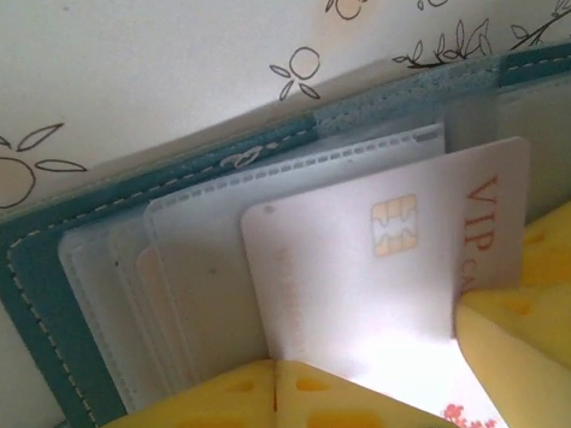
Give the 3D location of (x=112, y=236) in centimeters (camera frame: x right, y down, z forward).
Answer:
(-2.7, 0.4, 7.2)

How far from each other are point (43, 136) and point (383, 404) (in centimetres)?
6.4

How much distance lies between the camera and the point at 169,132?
0.075 meters

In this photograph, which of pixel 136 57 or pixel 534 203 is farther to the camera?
pixel 534 203

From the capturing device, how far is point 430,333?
0.098 m

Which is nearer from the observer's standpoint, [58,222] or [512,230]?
[58,222]

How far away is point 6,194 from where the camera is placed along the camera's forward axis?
67 millimetres

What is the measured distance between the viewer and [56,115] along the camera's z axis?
6.7 cm

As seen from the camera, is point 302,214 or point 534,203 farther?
point 534,203

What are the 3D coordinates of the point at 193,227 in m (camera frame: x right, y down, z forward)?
(-0.015, 0.002, 0.076)

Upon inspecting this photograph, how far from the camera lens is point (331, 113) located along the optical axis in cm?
8.4

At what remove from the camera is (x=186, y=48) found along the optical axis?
7.2cm

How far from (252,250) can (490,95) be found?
55mm

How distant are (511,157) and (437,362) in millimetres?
46

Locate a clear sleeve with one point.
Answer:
(201, 269)

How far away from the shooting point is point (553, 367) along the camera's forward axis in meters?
0.069

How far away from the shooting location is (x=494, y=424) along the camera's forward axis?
0.121 metres

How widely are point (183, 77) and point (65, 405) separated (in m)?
0.061
